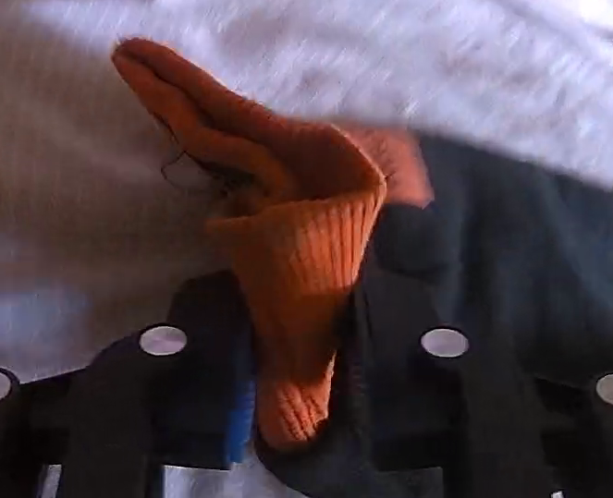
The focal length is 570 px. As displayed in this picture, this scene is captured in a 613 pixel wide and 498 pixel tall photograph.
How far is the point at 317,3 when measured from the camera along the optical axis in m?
0.193

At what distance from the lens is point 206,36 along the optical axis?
16.9cm

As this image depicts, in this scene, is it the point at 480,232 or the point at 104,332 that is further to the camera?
the point at 480,232

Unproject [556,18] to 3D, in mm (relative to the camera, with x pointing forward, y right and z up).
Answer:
(277, 142, 121)

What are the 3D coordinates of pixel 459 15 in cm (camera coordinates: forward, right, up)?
(23.2, 6.9, 10.2)

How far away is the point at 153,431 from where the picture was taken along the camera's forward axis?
71 millimetres

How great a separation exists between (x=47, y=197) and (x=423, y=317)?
9.2cm

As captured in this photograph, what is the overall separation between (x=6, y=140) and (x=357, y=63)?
0.407ft

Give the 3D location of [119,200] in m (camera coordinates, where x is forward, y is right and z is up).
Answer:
(0.138, -0.047, 0.011)

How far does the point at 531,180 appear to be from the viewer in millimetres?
221

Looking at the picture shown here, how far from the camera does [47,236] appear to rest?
0.126 m

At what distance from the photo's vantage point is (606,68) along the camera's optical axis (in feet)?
0.955

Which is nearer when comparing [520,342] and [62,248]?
[62,248]

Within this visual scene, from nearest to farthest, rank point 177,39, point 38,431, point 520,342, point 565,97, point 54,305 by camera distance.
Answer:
1. point 38,431
2. point 54,305
3. point 177,39
4. point 520,342
5. point 565,97

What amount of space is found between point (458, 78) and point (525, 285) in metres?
0.090

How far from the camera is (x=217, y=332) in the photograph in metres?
0.090

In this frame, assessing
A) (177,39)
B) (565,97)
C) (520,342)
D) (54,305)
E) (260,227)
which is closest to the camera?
(260,227)

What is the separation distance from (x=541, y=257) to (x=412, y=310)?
136 millimetres

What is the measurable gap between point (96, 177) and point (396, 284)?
0.264 feet

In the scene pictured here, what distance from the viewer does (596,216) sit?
9.32 inches

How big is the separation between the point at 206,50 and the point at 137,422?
130 mm

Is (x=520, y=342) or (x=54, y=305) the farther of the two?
(x=520, y=342)

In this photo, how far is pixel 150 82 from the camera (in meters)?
0.118
